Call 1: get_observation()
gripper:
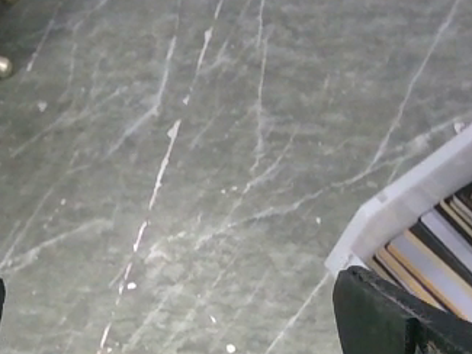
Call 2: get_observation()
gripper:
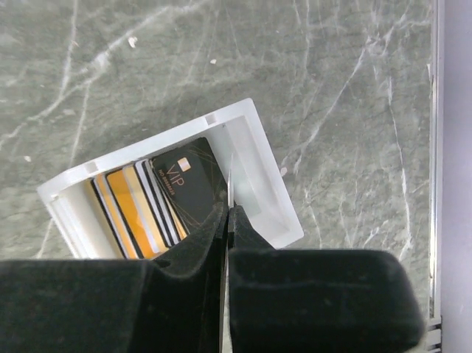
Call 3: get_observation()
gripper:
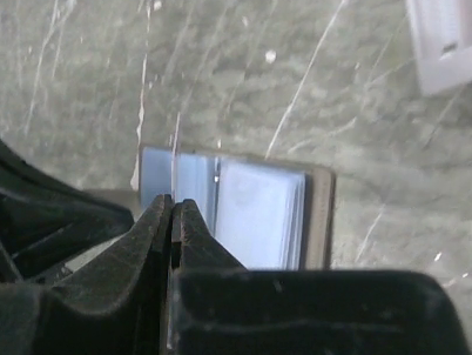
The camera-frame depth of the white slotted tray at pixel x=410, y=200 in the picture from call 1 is 16.7 inches.
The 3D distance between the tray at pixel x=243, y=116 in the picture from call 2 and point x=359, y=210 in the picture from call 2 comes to 7.9 inches.
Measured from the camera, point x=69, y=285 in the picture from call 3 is 3.0 inches away.
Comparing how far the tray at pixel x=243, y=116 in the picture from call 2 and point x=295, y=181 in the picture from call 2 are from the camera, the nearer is the tray at pixel x=243, y=116 in the picture from call 2.
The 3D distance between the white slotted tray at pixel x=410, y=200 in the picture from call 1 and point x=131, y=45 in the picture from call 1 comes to 14.8 inches.
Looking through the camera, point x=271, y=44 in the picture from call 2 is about 11.8 inches away.
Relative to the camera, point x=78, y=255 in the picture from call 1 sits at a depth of 21.5 inches.
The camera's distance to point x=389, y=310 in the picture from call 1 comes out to 4.3 inches.
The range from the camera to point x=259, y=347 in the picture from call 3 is 1.2 inches.
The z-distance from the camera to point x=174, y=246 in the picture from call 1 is 20.5 inches.
